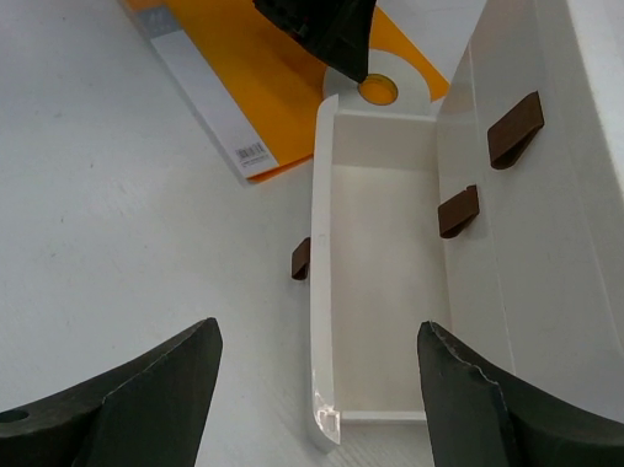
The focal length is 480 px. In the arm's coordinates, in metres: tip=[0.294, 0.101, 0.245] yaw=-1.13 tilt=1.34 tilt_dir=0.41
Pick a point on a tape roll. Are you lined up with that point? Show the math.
Tape roll: at (410, 91)
Spot straight below the gripper: (288, 437)
Error right in the image ≈ 0.104 m
Error up in the image ≈ 0.335 m
Image right, in the arm's axes = (cos(yaw), sin(yaw)) = (cos(-1.13), sin(-1.13)) = (0.427, -0.904)
Image up, in the arm's axes = (-sin(yaw), cos(yaw)) = (0.904, 0.427)
Move = error right · image right + error up · image up = 0.104 · (0.427, -0.904) + 0.335 · (0.904, 0.427) = (0.347, 0.049) m
New position = tip + move = (0.294, 0.101) + (0.347, 0.049) = (0.641, 0.150) m
Length of the move = √(0.347² + 0.049²) = 0.350 m
Lined up (within 0.02 m)? 0.350 ≥ 0.02, so no
